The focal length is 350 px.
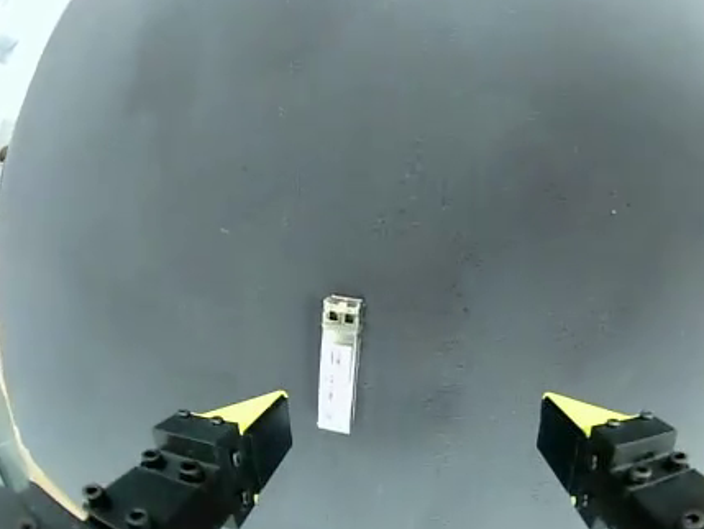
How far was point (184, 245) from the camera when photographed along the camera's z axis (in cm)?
15.1

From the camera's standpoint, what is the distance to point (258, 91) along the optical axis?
0.14 m

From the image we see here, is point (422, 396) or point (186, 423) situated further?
point (422, 396)

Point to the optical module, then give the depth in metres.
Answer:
(338,362), 0.128 metres

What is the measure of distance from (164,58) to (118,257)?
0.12 metres

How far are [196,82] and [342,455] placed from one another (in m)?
0.19

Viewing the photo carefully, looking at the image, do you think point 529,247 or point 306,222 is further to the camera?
point 306,222

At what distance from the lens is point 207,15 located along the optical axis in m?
0.15

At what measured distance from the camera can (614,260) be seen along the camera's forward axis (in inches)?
4.23

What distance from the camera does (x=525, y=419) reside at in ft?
0.38

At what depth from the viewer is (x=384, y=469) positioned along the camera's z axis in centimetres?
13.0

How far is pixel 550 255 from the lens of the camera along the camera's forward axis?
0.11m

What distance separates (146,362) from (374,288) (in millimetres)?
133

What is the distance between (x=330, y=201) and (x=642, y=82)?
15.5 centimetres

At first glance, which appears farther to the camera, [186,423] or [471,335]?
[471,335]

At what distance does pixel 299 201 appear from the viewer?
137 millimetres

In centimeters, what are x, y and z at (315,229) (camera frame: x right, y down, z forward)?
(-1.4, -1.4, 13.6)

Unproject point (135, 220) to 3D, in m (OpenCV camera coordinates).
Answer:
(-0.119, -0.024, 0.160)
